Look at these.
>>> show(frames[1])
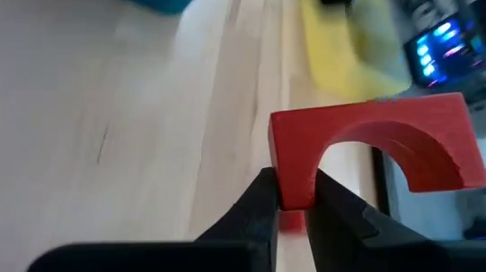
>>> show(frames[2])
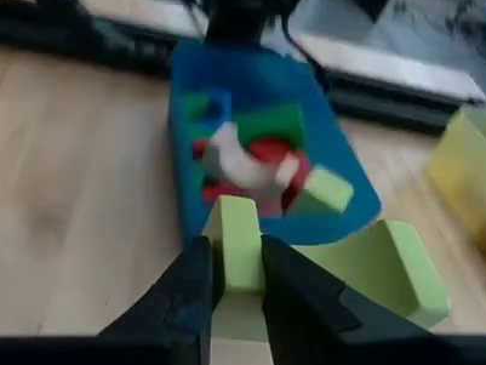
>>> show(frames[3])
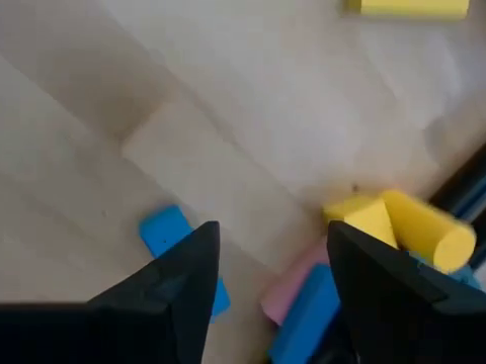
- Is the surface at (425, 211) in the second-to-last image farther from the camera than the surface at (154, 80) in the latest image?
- yes
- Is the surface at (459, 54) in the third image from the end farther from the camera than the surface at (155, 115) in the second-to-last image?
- yes
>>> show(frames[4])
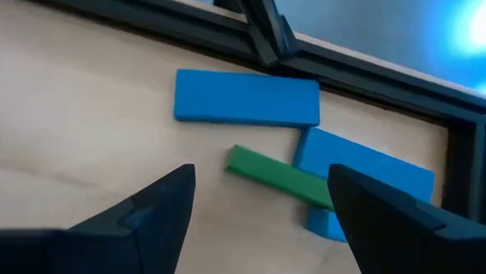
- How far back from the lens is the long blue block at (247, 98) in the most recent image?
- 172 mm
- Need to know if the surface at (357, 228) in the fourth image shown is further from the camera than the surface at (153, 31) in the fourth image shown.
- no
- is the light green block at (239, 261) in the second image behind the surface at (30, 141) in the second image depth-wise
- no
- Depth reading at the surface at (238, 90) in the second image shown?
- 373 mm
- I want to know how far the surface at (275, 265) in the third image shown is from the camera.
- 235 mm
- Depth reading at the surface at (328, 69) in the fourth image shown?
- 184 mm
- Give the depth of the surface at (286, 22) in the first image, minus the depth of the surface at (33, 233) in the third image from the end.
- 142 mm
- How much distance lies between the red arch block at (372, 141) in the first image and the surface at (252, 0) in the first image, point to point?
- 313 mm
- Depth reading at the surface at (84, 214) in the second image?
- 266 mm
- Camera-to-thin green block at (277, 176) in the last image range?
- 170 mm
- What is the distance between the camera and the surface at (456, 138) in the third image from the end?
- 401 mm
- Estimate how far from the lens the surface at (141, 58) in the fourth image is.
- 179 mm
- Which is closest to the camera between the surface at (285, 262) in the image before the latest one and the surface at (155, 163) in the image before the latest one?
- the surface at (155, 163) in the image before the latest one
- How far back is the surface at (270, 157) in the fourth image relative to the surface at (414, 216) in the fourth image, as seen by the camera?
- 107 mm
